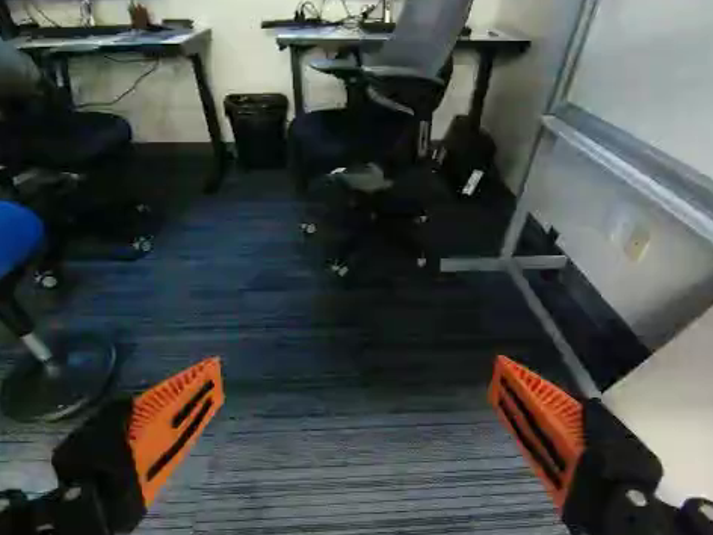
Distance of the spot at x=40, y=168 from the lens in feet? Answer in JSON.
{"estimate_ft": 4.3}
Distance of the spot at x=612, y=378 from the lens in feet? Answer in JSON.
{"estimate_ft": 3.7}
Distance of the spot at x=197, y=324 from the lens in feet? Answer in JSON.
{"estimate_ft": 4.4}
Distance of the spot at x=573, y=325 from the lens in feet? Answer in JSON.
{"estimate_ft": 4.4}
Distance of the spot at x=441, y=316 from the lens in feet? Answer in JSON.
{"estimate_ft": 4.6}
